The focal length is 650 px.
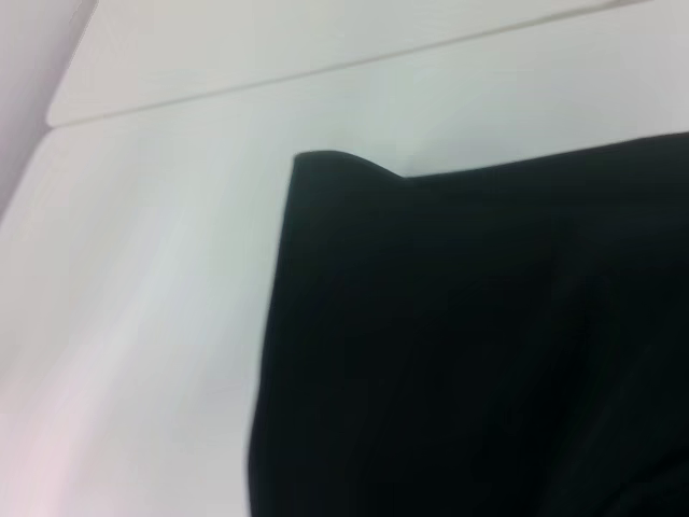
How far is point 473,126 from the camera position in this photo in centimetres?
32.3

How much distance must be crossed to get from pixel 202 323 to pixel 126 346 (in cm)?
7.0

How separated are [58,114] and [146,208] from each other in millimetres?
239

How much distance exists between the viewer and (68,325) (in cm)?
47.4

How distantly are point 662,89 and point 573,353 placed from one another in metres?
0.120

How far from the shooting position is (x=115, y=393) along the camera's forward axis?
407 millimetres

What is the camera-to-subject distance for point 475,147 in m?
0.317

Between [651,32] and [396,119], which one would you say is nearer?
[651,32]

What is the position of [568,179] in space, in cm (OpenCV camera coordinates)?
(9.2, -3.5, 27.8)

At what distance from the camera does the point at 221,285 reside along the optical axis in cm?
39.0

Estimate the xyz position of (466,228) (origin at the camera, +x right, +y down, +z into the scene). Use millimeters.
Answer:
(51, -14, 284)

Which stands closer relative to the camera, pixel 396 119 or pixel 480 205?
pixel 480 205

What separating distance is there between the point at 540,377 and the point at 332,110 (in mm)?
223

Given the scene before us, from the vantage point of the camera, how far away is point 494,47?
1.101 feet

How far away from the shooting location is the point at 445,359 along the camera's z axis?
0.257 meters

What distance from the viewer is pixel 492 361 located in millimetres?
249

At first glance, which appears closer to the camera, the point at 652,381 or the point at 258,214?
the point at 652,381
